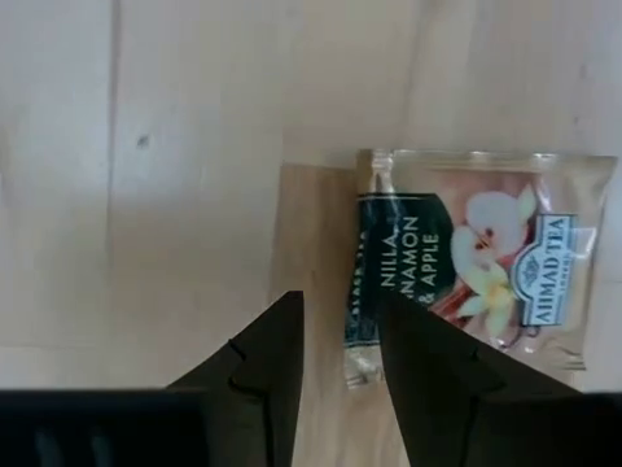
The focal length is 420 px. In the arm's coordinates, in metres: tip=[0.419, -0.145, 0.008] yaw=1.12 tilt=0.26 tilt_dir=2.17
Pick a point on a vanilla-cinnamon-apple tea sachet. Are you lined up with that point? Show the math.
Vanilla-cinnamon-apple tea sachet: pixel (478, 265)
Going straight down, the gripper lands at: (338, 302)
Offset right in the picture ≈ 0.039 m
Offset up in the picture ≈ 0.010 m
Picture right, in the arm's axes = (cos(yaw), sin(yaw)) = (cos(1.12), sin(1.12)) = (0.436, 0.900)
Picture up, in the arm's axes = (-sin(yaw), cos(yaw)) = (-0.900, 0.436)
Move = offset right · picture right + offset up · picture up = 0.039 · (0.436, 0.900) + 0.010 · (-0.900, 0.436) = (0.008, 0.039) m
Goal = tip + move = (0.419, -0.145) + (0.008, 0.039) = (0.427, -0.106) m
Length of the move = √(0.008² + 0.039²) = 0.040 m
Lined up (within 0.02 m)? 0.040 ≥ 0.02, so no
